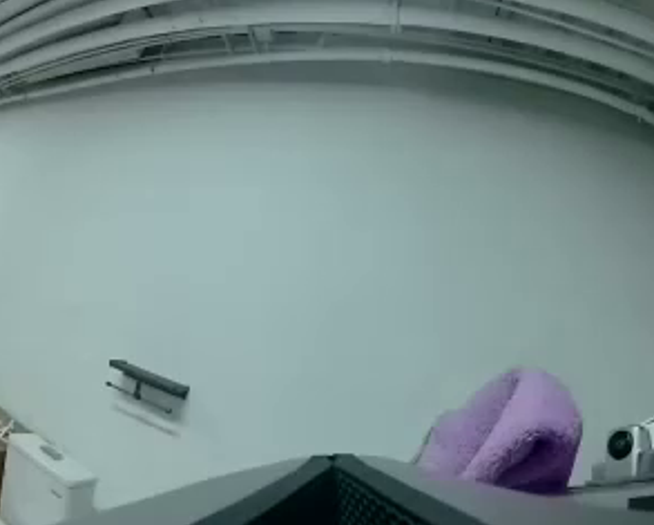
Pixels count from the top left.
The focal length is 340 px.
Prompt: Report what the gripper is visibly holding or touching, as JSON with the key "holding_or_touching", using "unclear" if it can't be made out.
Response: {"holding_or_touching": "unclear"}

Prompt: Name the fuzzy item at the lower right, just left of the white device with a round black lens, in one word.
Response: Cloth

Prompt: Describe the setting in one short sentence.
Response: It is an indoor room with a large, plain pale wall and exposed pipes and beams overhead.

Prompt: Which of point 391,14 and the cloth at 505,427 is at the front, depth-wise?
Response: I'd say the cloth at 505,427.

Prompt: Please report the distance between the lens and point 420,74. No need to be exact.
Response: 5 feet or so.

